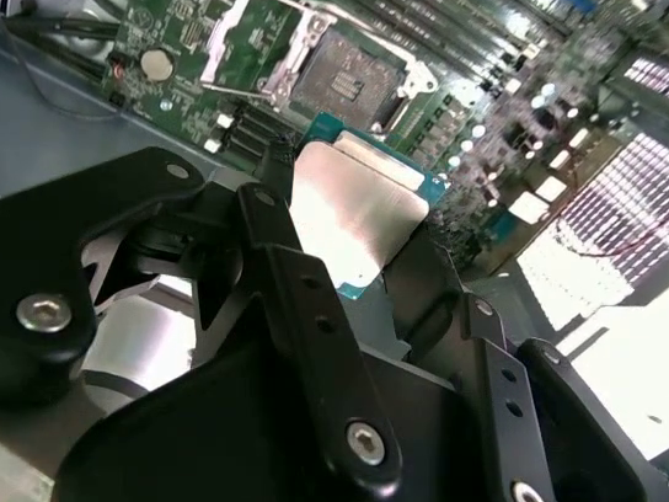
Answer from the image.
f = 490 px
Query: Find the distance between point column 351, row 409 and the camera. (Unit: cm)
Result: 6.5cm
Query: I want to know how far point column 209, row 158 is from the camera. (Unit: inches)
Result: 13.4in
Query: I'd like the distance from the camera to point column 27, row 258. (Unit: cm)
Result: 6.7cm
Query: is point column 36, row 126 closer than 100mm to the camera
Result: no
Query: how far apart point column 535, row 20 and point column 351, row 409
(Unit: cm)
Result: 30.9cm
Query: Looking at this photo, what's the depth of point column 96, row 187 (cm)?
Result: 8.7cm
